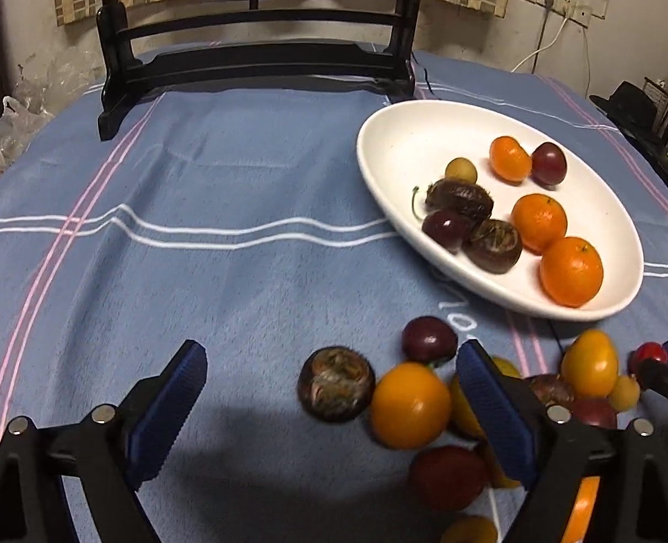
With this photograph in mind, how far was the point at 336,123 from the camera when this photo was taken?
1.029ft

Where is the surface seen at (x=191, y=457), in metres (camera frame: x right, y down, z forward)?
(-0.063, 0.084, 0.125)

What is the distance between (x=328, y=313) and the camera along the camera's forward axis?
7.06 inches

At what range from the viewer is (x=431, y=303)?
187mm

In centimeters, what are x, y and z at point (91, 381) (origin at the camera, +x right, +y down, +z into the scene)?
(-12.4, 5.9, 13.4)

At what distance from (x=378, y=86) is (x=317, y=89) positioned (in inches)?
3.34

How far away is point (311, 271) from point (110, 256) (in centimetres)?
12.6

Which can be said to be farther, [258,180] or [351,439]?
[258,180]

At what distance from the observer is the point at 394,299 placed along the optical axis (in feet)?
0.612

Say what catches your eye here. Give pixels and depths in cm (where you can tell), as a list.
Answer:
- white oval plate (390, 151): 26.2 cm
- round painted screen (253, 57): 31.8 cm
- brown fruit (335, 383): 13.9 cm
- plastic bag (5, 134)

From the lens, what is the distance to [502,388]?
0.081 m

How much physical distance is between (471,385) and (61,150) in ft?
1.337

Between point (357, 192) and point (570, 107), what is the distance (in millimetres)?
524

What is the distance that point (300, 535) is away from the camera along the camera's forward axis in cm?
10.9

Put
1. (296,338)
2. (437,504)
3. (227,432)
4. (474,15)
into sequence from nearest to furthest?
(437,504) < (227,432) < (296,338) < (474,15)

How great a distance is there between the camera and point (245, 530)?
0.108 metres

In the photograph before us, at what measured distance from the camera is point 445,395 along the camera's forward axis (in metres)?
0.130

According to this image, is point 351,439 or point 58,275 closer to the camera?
point 351,439
